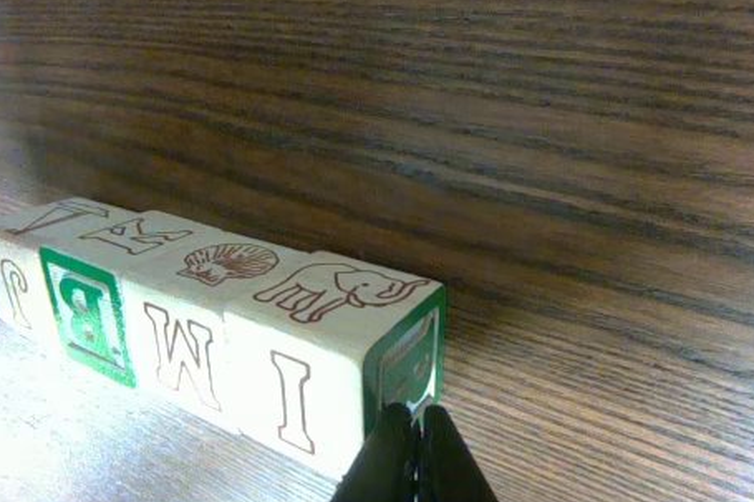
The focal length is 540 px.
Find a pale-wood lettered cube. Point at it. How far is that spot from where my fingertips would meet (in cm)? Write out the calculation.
Where the fingertips would meet: pixel (411, 431), depth ~ 9.5 cm
Pale-wood lettered cube: pixel (338, 328), depth ~ 9.1 cm
Forward = object depth - fingertip depth = 9.1 - 9.5 = -0.4 cm
Right of the fingertips ~ -1.2 cm
Down from the fingertips ~ -1.9 cm
Distance = sqrt(forward**2 + right**2 + down**2) = sqrt((-0.4)**2 + (-1.2)**2 + (-1.9)**2) = 2.3 cm
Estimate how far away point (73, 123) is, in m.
0.15
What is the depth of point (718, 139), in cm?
7.7
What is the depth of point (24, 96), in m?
0.16
